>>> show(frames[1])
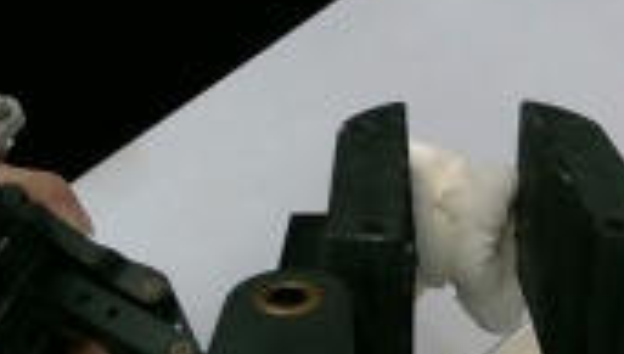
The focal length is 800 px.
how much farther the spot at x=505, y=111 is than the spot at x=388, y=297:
278mm
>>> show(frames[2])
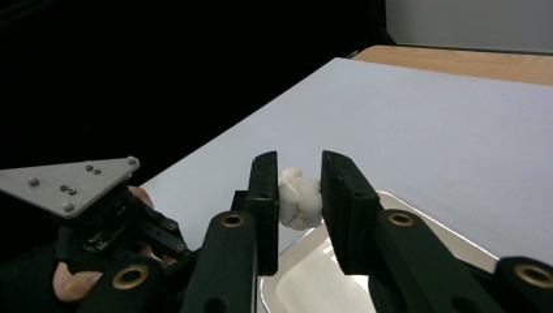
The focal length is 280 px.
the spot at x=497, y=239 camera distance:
215mm
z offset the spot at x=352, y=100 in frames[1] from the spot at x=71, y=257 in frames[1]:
198mm
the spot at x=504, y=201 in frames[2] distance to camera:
234mm
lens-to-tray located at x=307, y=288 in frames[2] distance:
245mm
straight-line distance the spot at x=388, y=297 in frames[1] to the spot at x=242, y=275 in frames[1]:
305mm
